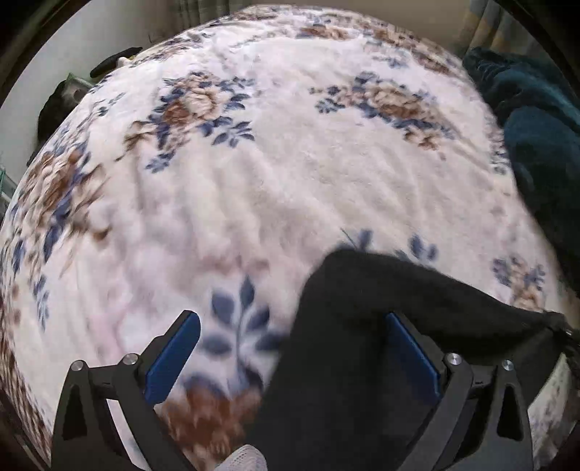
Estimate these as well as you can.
[request] Tell me how far into the scene pixel [459, 204] sits, measured from the camera.
[reply] 207 millimetres
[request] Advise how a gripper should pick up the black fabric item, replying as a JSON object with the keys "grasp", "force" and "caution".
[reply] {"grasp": "pinch a raised fold or loose edge of the fabric", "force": "gentle but firm enough to stop it slipping", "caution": "avoid catching the floral fabric underneath"}
[request] Report the depth value at the floral fleece blanket at [290, 163].
[reply] 200 millimetres
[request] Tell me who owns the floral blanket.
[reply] Can't tell from the photo.
[request] Length of the straight line joining the floral fleece blanket at [290, 163] and pixel [353, 120]?
[reply] 111 millimetres
[request] distance camera pixel [177, 111]
[reply] 225 millimetres
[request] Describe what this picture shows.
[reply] A gripper's dark jaws with blue pads are at a black piece of fabric lying on a pale pink floral blanket, with dark teal fabric at the right.
